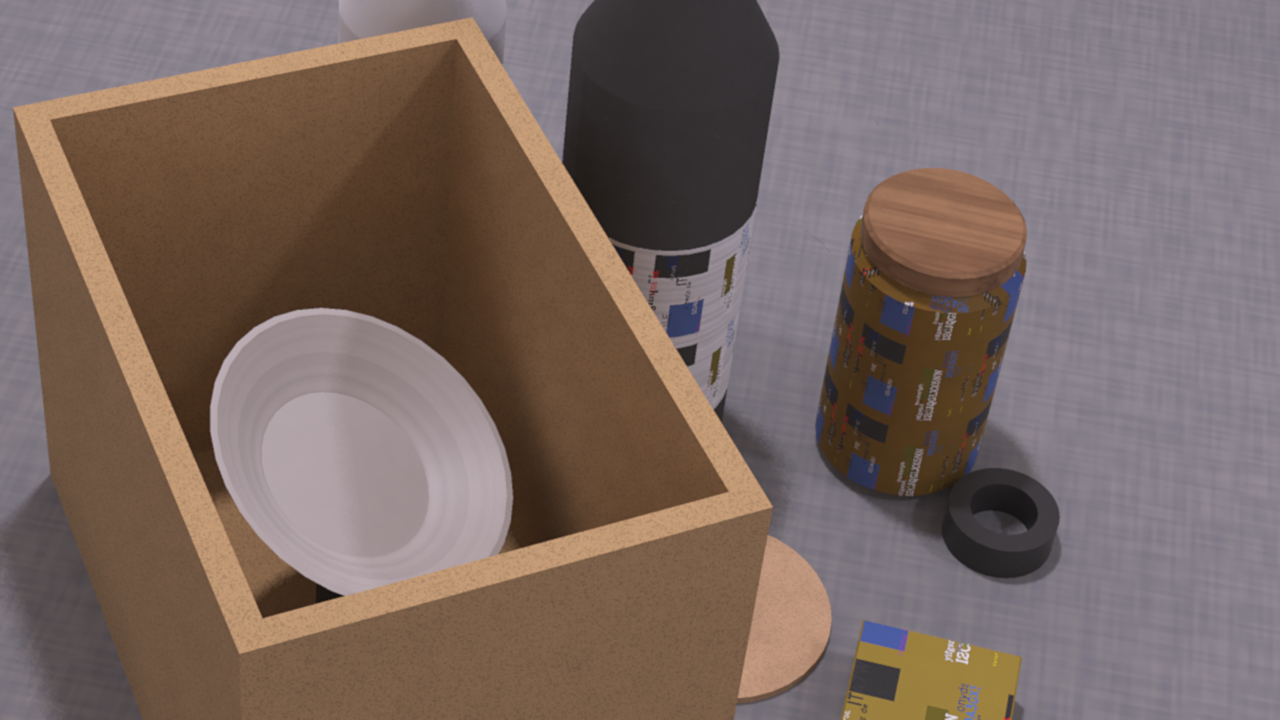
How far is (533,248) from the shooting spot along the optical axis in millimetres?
1101

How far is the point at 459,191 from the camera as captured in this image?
1178 millimetres

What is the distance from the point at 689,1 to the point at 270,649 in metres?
0.34

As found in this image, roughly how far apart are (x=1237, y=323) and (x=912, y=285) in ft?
0.91

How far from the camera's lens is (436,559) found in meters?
1.11

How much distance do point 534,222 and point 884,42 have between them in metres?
0.48

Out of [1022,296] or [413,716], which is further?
[1022,296]

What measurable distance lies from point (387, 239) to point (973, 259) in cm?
26.3

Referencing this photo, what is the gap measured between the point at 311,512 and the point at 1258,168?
629 mm

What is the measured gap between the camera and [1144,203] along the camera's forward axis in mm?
1436

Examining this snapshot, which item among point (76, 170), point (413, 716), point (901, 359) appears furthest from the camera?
point (901, 359)

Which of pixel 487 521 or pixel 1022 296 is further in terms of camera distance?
pixel 1022 296

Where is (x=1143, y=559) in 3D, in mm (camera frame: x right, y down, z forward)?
(238, 94, 1251)

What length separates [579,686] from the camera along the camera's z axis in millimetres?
984

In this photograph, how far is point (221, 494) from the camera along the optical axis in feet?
4.02

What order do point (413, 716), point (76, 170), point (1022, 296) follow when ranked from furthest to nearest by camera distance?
1. point (1022, 296)
2. point (76, 170)
3. point (413, 716)

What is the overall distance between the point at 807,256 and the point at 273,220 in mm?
332

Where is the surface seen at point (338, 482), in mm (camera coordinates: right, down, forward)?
(-126, 51, 1108)

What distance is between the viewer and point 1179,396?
1.33 metres

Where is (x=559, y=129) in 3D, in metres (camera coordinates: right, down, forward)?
(-0.044, -0.125, 1.437)

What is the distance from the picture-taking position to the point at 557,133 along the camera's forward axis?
143.4 centimetres

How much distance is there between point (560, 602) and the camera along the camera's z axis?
0.94 meters
